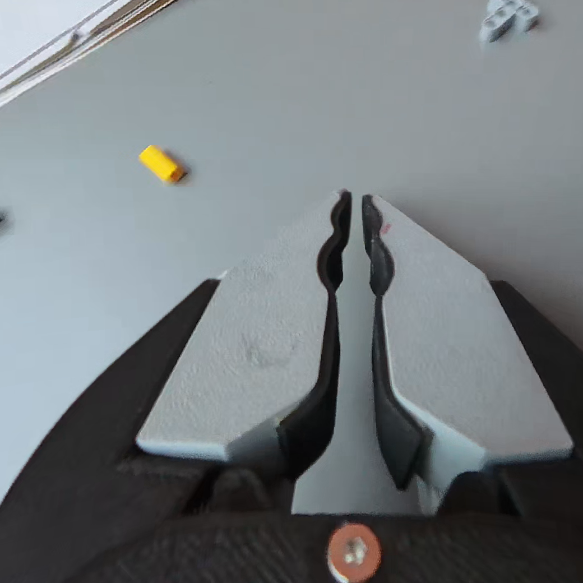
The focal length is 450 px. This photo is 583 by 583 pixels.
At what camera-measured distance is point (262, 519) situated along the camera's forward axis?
0.058 m

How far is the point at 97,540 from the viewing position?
63 mm

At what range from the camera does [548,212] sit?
6.19 inches

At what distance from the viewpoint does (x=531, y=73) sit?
0.566 feet

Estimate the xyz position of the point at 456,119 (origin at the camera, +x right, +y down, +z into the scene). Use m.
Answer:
(0.070, -0.073, 0.173)

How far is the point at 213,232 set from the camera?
17.7cm

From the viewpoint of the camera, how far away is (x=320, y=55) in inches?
7.49

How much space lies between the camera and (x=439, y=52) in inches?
7.15

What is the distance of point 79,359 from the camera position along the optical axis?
0.173 m

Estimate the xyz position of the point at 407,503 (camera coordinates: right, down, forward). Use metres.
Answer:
(0.038, 0.064, 0.144)

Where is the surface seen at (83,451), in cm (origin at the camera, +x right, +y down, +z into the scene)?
(-2.8, 2.1, 7.2)

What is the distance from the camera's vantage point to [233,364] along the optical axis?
3.20 inches
